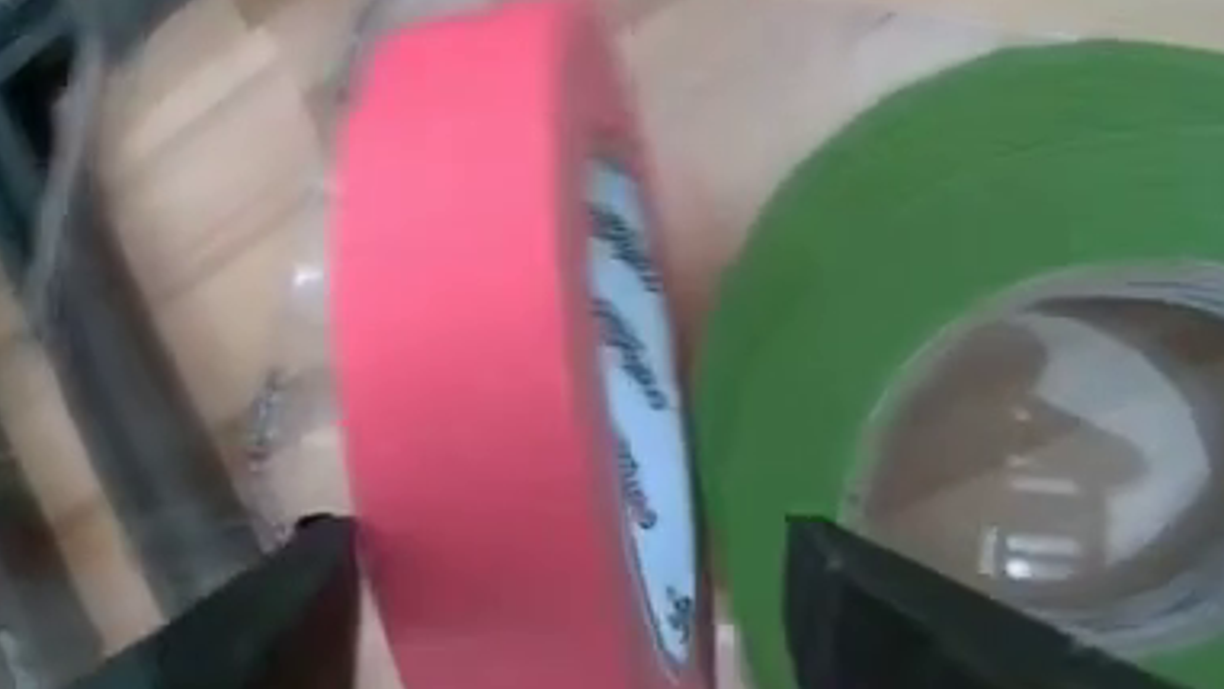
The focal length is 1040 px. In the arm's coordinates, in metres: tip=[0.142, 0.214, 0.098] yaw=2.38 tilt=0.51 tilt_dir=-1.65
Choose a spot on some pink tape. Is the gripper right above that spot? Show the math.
Pink tape: at (495, 382)
Where the gripper would land: (582, 571)
Offset right in the picture ≈ -0.005 m
Offset up in the picture ≈ 0.020 m
Picture right, in the arm's axes = (cos(yaw), sin(yaw)) = (cos(2.38), sin(2.38)) = (-0.724, 0.690)
Picture up, in the arm's axes = (-sin(yaw), cos(yaw)) = (-0.690, -0.724)
Move = offset right × picture right + offset up × picture up = -0.005 × (-0.724, 0.690) + 0.020 × (-0.690, -0.724) = (-0.010, -0.018) m
Goal = tip + move = (0.142, 0.214) + (-0.010, -0.018) = (0.132, 0.196) m
Distance to move = √((-0.010)² + (-0.018)²) = 0.021 m
Lined up (within 0.02 m)? 0.021 ≥ 0.02, so no
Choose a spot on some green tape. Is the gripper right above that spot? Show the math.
Green tape: at (1055, 158)
Where the gripper would land: (582, 571)
Offset right in the picture ≈ 0.056 m
Offset up in the picture ≈ 0.055 m
Picture right, in the arm's axes = (cos(yaw), sin(yaw)) = (cos(2.38), sin(2.38)) = (-0.724, 0.690)
Picture up, in the arm's axes = (-sin(yaw), cos(yaw)) = (-0.690, -0.724)
Move = offset right × picture right + offset up × picture up = 0.056 × (-0.724, 0.690) + 0.055 × (-0.690, -0.724) = (-0.078, -0.001) m
Goal = tip + move = (0.142, 0.214) + (-0.078, -0.001) = (0.064, 0.213) m
Distance to move = √((-0.078)² + (-0.001)²) = 0.078 m
Lined up (within 0.02 m)? 0.078 ≥ 0.02, so no
